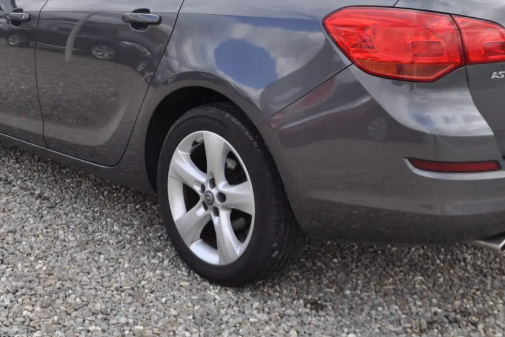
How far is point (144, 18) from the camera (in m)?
3.35
